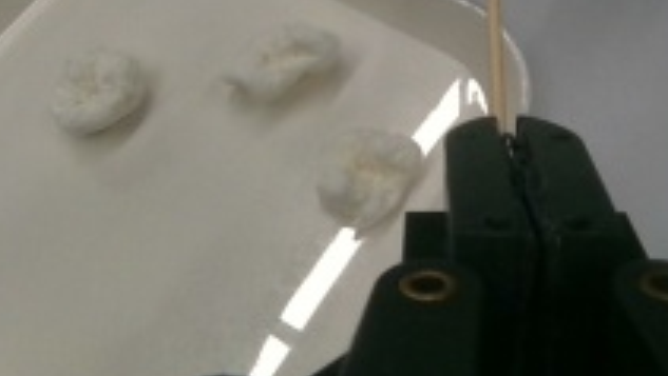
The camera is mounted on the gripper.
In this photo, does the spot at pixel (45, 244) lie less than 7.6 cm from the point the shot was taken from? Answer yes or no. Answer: No.
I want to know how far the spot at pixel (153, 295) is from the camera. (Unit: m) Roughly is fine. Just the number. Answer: 0.17
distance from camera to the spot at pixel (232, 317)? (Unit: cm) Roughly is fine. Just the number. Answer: 17
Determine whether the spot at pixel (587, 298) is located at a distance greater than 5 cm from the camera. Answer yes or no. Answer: Yes.
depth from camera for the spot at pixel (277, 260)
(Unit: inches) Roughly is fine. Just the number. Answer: 7
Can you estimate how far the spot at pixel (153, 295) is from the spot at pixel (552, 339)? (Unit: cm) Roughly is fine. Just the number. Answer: 12
